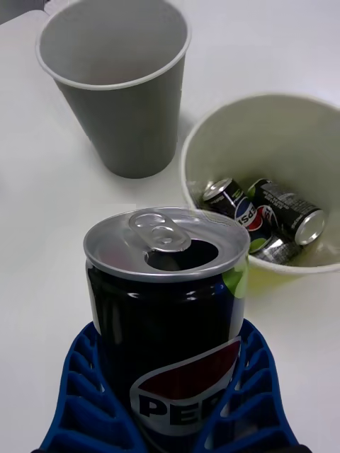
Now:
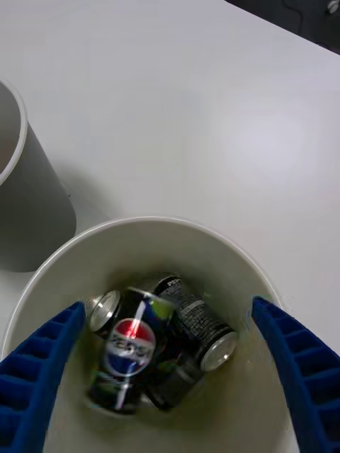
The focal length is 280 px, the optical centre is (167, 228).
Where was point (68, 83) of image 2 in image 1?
hidden
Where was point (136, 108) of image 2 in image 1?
[232, 69]
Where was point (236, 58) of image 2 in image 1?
[327, 37]
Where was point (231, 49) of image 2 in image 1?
[323, 30]
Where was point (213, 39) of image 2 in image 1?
[307, 20]
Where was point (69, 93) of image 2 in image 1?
hidden
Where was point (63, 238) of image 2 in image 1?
[168, 153]
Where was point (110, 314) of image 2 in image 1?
[221, 189]
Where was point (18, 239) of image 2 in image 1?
[151, 130]
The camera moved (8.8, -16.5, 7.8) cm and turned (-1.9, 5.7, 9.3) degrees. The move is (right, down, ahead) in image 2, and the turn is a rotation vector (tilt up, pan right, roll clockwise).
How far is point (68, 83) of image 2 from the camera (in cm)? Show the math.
Match in image 1: hidden, so can't triangulate
Estimated depth ~ 59.1 cm
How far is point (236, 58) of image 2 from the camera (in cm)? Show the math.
Match in image 1: (327, 37)
Lens distortion: too large to triangulate
Estimated depth ~ 61.0 cm
